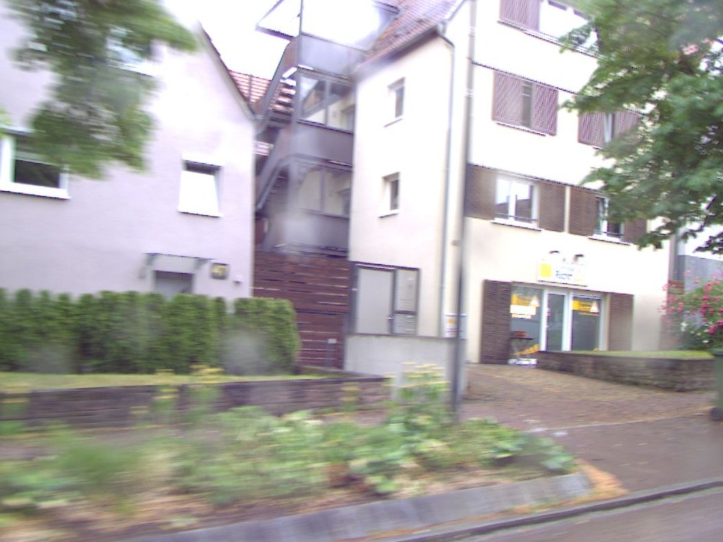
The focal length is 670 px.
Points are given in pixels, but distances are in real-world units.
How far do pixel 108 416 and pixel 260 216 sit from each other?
20.9 meters

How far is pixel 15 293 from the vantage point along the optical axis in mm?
11026

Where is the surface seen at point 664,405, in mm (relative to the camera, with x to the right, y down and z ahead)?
(4884, 2110, 11115)

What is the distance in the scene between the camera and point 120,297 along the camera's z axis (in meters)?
10.8

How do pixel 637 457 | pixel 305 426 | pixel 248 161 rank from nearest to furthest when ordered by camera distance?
pixel 305 426 → pixel 637 457 → pixel 248 161

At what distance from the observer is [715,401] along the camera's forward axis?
1028 centimetres

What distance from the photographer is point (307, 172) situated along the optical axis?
79.3ft

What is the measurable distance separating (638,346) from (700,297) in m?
2.94

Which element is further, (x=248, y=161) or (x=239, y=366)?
(x=248, y=161)

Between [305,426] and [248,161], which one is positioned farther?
[248,161]

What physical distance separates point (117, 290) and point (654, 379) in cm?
1105

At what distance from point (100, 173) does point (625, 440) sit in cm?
649

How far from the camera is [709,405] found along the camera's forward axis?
1029 centimetres

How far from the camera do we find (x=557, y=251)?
20.0 m

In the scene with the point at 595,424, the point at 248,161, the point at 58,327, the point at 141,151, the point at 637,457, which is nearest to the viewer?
the point at 141,151

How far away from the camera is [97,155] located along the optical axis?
586 cm

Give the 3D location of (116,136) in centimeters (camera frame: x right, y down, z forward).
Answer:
(-236, -124, 640)

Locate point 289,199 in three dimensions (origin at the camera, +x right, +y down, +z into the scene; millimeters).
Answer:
(-2220, -2065, 20498)

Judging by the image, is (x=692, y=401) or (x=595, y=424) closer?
(x=595, y=424)

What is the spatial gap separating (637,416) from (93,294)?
884 cm

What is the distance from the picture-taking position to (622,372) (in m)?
15.2

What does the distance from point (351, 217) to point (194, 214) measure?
7743 millimetres

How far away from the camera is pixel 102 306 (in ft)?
36.5
